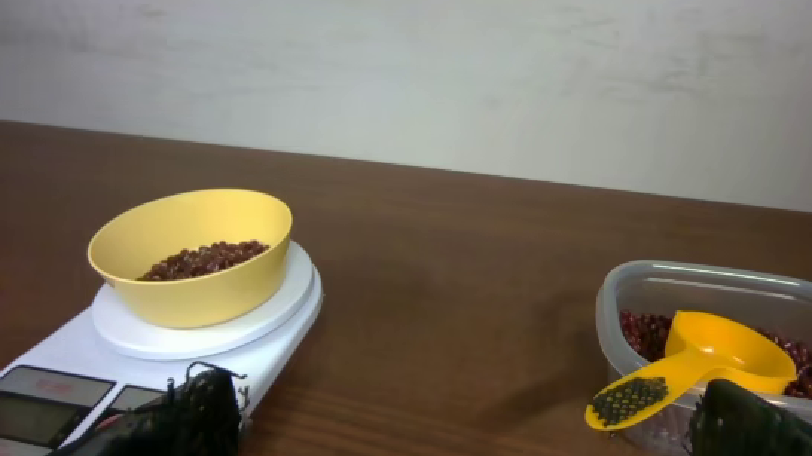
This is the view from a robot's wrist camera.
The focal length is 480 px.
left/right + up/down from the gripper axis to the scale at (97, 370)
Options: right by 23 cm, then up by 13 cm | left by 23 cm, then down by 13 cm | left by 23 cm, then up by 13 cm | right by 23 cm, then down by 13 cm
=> left by 23 cm, then down by 13 cm
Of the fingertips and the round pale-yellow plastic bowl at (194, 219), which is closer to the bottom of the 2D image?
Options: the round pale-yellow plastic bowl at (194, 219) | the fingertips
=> the fingertips
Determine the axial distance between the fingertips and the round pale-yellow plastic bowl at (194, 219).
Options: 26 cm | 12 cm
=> 26 cm
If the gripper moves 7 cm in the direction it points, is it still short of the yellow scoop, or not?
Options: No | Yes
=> Yes
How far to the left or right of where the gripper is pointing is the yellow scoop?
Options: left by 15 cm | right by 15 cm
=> right by 15 cm
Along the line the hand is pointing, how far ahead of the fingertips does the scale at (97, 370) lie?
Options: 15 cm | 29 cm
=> 15 cm
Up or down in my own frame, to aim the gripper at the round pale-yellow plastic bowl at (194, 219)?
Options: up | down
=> down
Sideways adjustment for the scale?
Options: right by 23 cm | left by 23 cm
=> left by 23 cm
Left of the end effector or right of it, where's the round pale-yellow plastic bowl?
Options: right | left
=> left
